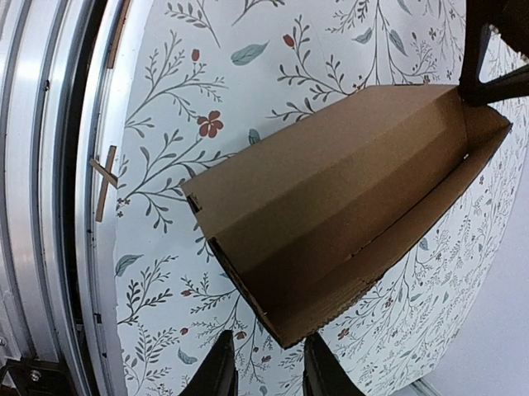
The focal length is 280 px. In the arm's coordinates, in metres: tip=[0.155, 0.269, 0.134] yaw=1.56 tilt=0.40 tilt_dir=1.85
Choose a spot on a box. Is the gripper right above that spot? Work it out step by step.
Box: at (309, 214)
Where the gripper would land: (202, 219)
Gap right in the picture ≈ 0.034 m
Gap up in the picture ≈ 0.032 m
Picture right, in the arm's axes = (cos(yaw), sin(yaw)) = (cos(1.56), sin(1.56)) = (0.011, 1.000)
Picture up, in the arm's axes = (-sin(yaw), cos(yaw)) = (-1.000, 0.011)
Move = gap right × picture right + gap up × picture up = 0.034 × (0.011, 1.000) + 0.032 × (-1.000, 0.011) = (-0.032, 0.034) m
New position = tip + move = (0.155, 0.269) + (-0.032, 0.034) = (0.123, 0.303) m
Length of the move = √((-0.032)² + 0.034²) = 0.047 m
Lined up (within 0.02 m)? 0.047 ≥ 0.02, so no
